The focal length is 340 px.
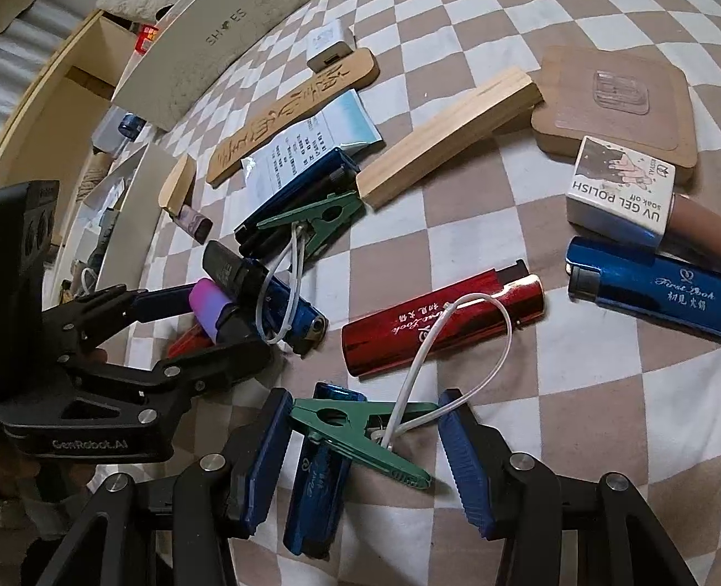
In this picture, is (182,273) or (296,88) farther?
(182,273)

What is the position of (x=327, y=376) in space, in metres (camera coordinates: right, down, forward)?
(-0.015, 0.037, 0.149)

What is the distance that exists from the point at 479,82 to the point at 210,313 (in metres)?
0.19

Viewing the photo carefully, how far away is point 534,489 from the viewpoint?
6.0 cm

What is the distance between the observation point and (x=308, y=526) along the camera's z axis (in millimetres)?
118

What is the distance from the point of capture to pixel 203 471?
6.7 cm

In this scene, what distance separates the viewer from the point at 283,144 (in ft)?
0.66

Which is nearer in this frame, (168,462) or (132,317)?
(132,317)

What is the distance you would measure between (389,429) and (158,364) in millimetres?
95

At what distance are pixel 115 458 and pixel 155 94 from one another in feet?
1.58

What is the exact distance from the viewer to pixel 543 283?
0.11m

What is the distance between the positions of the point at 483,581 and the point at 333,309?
0.13 meters

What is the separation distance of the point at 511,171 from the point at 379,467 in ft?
0.42

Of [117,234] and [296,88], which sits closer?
[296,88]

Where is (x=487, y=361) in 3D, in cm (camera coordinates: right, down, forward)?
(4.6, 2.4, 11.5)

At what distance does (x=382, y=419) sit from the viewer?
0.11 meters

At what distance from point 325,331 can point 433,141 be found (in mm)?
99

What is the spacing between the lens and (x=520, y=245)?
121mm

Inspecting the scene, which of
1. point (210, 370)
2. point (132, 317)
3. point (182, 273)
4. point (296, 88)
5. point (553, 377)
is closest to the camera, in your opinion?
point (553, 377)

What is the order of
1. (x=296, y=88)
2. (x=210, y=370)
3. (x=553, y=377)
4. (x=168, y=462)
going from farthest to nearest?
(x=296, y=88)
(x=168, y=462)
(x=210, y=370)
(x=553, y=377)

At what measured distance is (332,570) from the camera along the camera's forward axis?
0.11 metres

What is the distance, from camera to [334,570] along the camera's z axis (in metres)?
0.11

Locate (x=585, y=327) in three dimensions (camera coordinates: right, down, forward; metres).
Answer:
(0.078, 0.011, 0.099)
